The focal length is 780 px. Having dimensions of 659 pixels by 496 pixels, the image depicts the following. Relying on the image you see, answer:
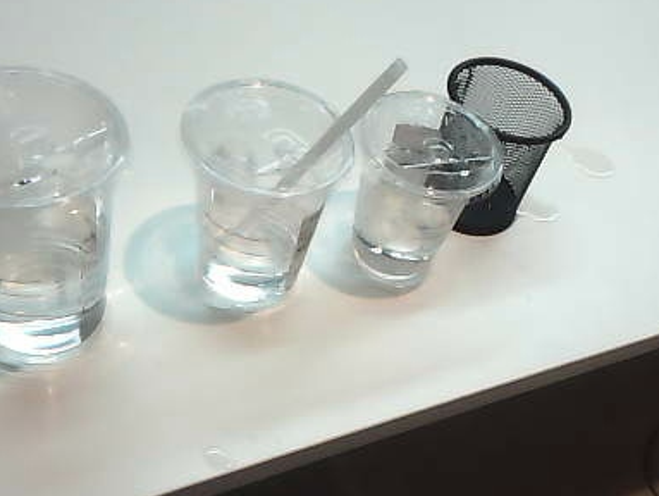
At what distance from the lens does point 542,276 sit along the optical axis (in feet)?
1.903

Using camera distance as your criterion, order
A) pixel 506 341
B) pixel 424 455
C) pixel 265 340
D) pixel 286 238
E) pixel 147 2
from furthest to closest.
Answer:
1. pixel 424 455
2. pixel 147 2
3. pixel 506 341
4. pixel 265 340
5. pixel 286 238

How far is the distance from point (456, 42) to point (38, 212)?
0.510 m

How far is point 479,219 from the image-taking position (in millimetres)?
591

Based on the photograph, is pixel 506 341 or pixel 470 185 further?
pixel 506 341

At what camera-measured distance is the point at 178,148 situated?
594 mm

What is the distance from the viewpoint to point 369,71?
2.307ft

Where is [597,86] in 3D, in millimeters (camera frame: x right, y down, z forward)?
(262, -157, 760)

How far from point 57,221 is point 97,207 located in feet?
0.067

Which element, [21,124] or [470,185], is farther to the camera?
[470,185]

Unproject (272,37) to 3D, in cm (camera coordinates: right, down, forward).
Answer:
(-5.0, -18.7, 70.8)

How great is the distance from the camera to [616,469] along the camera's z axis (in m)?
1.230

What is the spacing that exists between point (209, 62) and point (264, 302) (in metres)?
0.255

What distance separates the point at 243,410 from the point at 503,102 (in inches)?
11.65

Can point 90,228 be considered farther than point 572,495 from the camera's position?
No

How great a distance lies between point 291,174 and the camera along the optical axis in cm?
43.0

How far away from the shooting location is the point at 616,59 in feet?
2.619

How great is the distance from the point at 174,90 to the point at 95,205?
276mm

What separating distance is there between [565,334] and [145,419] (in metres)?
0.292

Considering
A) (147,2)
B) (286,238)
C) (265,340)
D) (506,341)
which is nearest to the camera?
(286,238)

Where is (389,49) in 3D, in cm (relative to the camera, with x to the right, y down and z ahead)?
(5.6, -18.4, 73.2)

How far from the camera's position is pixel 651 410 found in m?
1.322

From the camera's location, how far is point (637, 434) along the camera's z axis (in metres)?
1.283
